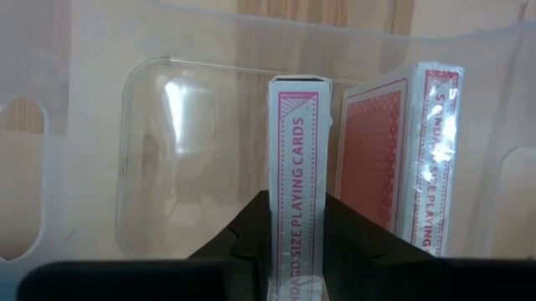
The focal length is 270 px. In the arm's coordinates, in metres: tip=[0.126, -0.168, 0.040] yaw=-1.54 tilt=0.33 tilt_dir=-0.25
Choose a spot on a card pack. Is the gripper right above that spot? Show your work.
Card pack: pixel (295, 184)
Going straight down, the gripper lands at: (294, 200)
Error right in the image ~ -0.005 m
Error up in the image ~ 0.011 m
Image right, in the arm's axes = (cos(yaw), sin(yaw)) = (cos(-1.54), sin(-1.54)) = (0.031, -1.000)
Image up, in the arm's axes = (-sin(yaw), cos(yaw)) = (1.000, 0.031)
Move = error right * image right + error up * image up = -0.005 * (0.031, -1.000) + 0.011 * (1.000, 0.031) = (0.011, 0.005) m
Target = tip + move = (0.126, -0.168) + (0.011, 0.005) = (0.137, -0.163) m
Length of the move = sqrt(0.011**2 + 0.005**2) = 0.012 m
Lined up (within 0.02 m)? 0.012 < 0.02, so yes
